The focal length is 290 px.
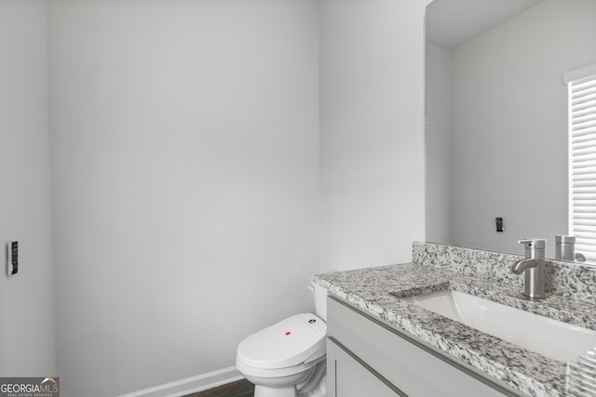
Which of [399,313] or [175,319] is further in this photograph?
[175,319]

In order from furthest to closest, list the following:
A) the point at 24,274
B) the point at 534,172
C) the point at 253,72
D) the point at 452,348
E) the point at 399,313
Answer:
the point at 253,72 → the point at 24,274 → the point at 534,172 → the point at 399,313 → the point at 452,348

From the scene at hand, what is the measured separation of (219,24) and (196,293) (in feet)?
5.76

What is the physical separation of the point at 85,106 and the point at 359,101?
1.56 metres

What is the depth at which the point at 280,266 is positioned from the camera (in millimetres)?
2111

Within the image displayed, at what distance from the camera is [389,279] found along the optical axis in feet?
3.44

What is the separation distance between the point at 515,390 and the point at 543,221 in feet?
2.01

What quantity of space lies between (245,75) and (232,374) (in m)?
2.01

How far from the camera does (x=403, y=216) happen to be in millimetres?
1429

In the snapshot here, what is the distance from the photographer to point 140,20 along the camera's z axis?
5.65 ft

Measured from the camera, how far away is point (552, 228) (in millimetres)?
883

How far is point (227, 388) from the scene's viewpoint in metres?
1.87

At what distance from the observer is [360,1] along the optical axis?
1.74m

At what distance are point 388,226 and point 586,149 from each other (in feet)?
2.74

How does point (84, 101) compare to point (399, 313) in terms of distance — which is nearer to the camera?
point (399, 313)

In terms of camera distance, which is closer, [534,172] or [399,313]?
[399,313]

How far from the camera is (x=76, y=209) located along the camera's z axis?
1.60m

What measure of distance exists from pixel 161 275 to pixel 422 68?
1.81 m

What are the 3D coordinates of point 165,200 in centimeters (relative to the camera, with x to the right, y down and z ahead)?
(-81, 1, 178)

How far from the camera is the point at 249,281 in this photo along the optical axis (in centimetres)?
200

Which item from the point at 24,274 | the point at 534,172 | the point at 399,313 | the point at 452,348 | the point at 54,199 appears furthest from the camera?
the point at 54,199

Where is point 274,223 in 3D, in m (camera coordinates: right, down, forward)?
(-0.17, 0.18, 2.08)

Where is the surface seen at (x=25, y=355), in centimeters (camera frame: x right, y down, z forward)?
(-112, 65, 120)
